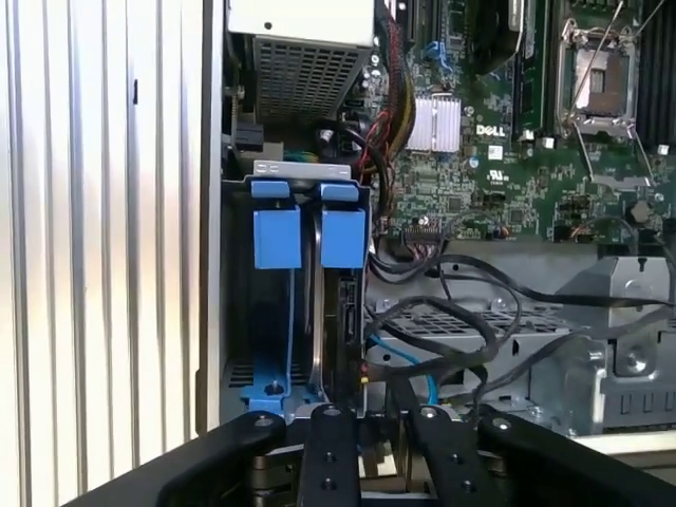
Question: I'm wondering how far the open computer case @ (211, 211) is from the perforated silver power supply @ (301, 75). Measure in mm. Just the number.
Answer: 94

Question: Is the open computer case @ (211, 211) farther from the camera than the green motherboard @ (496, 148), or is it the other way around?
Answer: green motherboard

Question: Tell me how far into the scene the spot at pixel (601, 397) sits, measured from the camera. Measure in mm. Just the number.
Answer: 218

